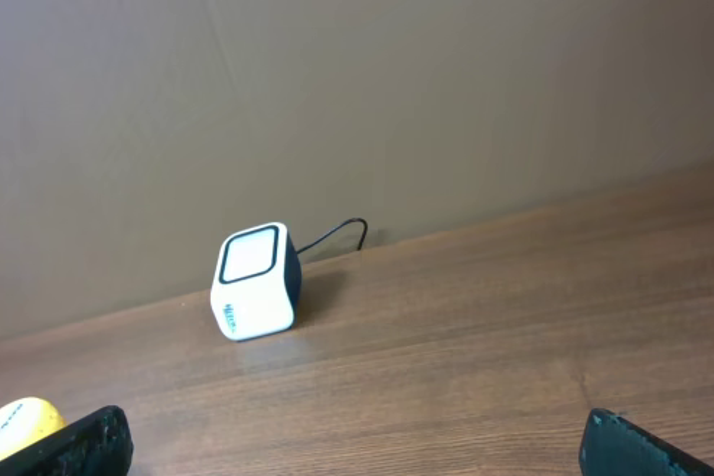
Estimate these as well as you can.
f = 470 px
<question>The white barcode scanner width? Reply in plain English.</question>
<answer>The physical width of the white barcode scanner comes out to 4.1 inches.</answer>
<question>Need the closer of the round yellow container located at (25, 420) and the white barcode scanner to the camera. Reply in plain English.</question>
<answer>Measured from the camera, the closer of the round yellow container located at (25, 420) and the white barcode scanner is the round yellow container.</answer>
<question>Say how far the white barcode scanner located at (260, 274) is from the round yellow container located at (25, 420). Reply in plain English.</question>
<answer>The white barcode scanner located at (260, 274) and the round yellow container located at (25, 420) sit about 9.6 inches from each other.</answer>
